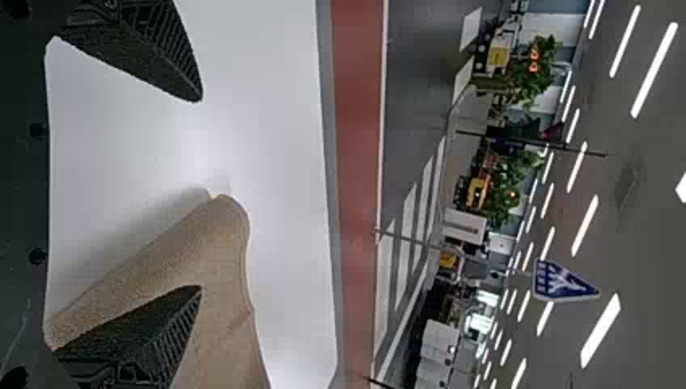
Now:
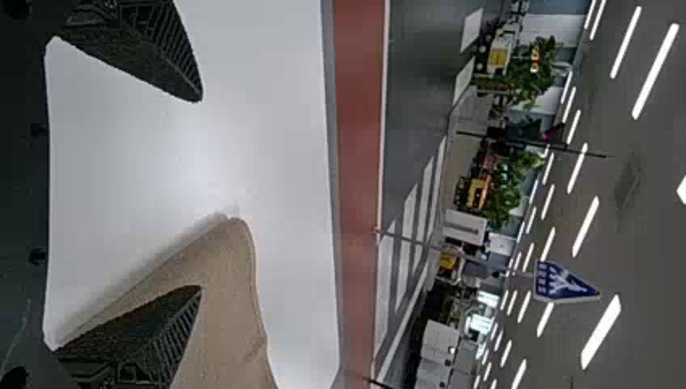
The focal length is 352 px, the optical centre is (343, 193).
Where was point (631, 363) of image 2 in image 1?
[631, 362]
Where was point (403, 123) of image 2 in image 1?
[402, 123]
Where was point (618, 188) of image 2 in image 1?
[618, 188]
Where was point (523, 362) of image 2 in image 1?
[523, 361]
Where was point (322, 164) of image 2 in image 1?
[319, 164]
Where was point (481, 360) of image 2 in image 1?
[481, 359]
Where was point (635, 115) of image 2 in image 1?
[634, 114]
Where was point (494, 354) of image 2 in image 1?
[494, 353]
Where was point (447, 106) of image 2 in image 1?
[446, 105]
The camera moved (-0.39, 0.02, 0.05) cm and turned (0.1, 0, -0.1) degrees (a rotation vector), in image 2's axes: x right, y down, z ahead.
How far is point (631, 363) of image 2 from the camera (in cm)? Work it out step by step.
Match in image 1: (631, 362)
Lens distortion: small
Corrected for the turn = (631, 362) rotated by (-0.1, 0, 0.1) degrees = (631, 363)
Shift in x = 631 - 631 = 0 px, too small to triangulate
Depth ≈ 361.3 cm
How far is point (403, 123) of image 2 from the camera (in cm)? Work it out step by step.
Match in image 1: (402, 123)
Lens distortion: small
Corrected for the turn = (402, 123) rotated by (-0.1, 0, 0.1) degrees = (402, 124)
Shift in x = 402 - 403 = -1 px, too small to triangulate
Depth ≈ 374.5 cm
